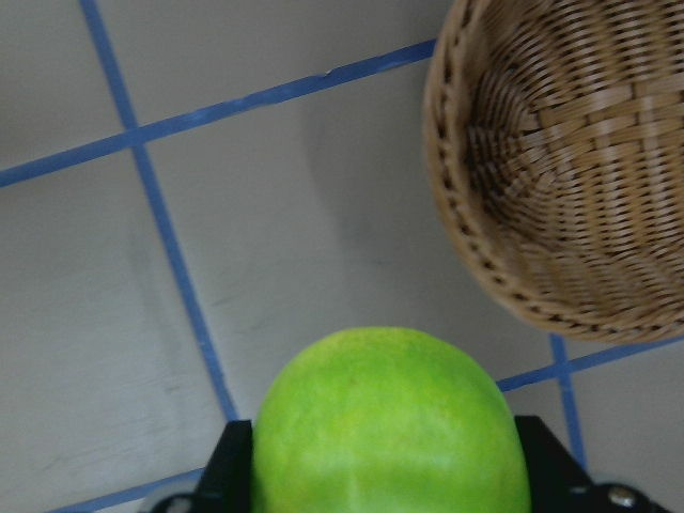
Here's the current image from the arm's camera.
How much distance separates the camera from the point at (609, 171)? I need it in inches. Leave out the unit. 12.8
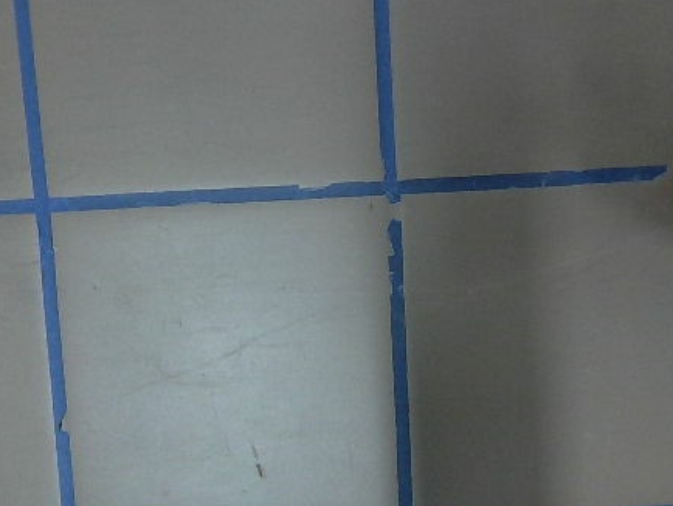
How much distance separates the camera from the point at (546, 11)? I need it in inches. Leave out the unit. 18.8
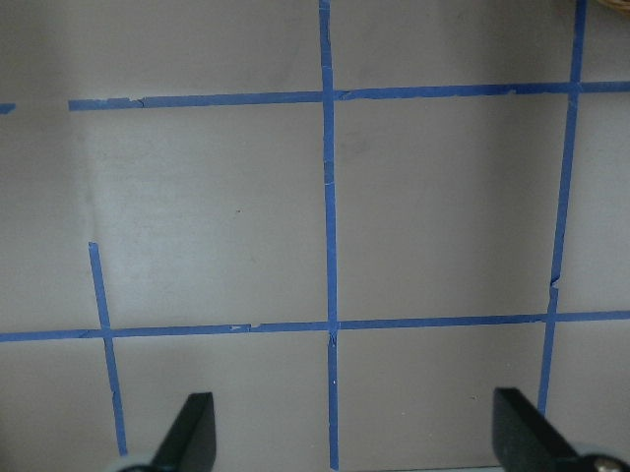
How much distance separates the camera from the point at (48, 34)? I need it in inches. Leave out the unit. 16.7
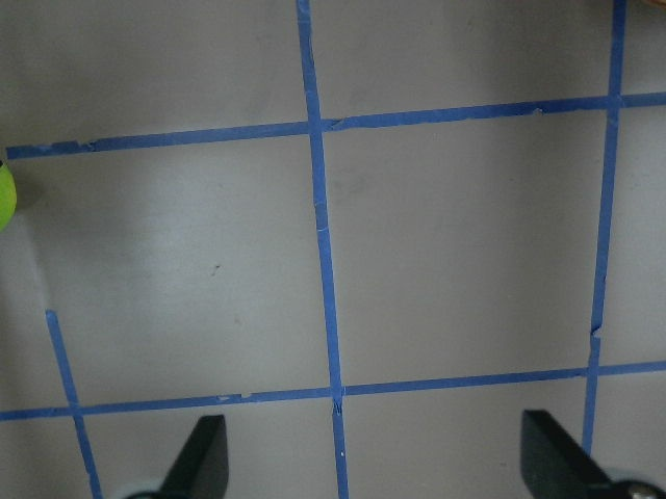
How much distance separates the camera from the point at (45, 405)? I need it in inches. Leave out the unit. 17.9
